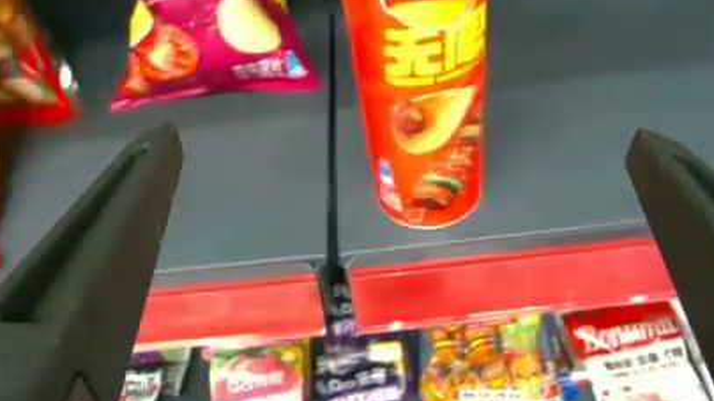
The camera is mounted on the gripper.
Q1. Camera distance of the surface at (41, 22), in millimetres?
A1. about 491 millimetres

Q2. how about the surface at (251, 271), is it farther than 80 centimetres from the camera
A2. no

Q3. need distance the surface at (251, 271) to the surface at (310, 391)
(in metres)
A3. about 0.416 metres

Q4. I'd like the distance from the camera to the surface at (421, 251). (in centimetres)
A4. about 33.4 centimetres

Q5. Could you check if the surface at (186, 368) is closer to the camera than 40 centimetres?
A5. no

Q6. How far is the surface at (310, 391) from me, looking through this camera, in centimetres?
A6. about 71.1 centimetres

